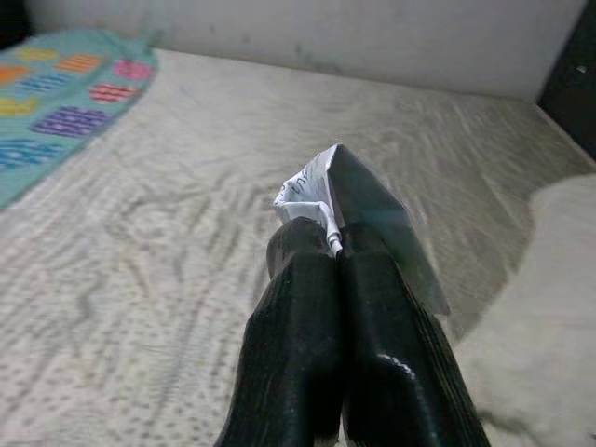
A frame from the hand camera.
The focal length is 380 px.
Question: Which is at a greater distance from the camera, the surface at (490, 154) or the surface at (35, 255)? Return JSON.
Answer: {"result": "surface at (490, 154)"}

Question: How much distance separates the camera from the surface at (100, 415) (millimeters)? Return JSON.
Answer: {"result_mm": 395}

Question: depth of the surface at (172, 331)
Report lengths in millimeters. Return JSON.
Answer: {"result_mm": 479}

Question: Give the depth of the surface at (84, 163) relative to the camera. Report lengths in millimeters. Return JSON.
Answer: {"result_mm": 750}

